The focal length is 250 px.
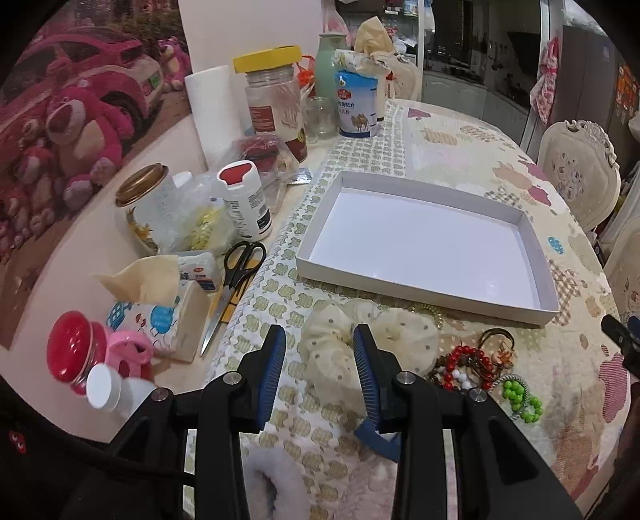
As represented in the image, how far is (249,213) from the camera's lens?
1.001 feet

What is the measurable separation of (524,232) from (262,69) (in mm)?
519

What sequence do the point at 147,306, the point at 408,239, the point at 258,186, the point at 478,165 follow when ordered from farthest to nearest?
1. the point at 478,165
2. the point at 408,239
3. the point at 258,186
4. the point at 147,306

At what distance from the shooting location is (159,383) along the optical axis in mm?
223

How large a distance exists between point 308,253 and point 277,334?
7.82 inches

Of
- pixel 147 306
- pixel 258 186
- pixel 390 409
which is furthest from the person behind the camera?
pixel 258 186

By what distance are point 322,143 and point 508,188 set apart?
1.479 feet

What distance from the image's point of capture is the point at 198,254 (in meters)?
0.276

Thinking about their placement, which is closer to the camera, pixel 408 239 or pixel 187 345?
pixel 187 345

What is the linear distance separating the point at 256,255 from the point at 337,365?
7.83 inches

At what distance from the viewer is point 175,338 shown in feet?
0.709

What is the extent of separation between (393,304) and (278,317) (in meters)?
0.129

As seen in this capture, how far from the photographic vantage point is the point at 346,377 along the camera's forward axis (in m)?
0.183

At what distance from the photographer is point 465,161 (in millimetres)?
468

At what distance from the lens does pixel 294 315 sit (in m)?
0.265

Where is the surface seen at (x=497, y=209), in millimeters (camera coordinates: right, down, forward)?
(300, -100, 328)

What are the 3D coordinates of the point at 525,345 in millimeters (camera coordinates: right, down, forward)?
(249, 92, 210)

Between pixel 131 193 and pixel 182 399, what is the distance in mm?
262

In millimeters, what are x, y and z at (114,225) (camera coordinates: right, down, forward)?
(-272, -58, 239)

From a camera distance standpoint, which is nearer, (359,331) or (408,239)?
(359,331)

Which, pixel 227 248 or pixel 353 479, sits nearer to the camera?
pixel 353 479

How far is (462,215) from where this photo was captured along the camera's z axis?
1.134 feet

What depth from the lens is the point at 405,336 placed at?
8.07 inches
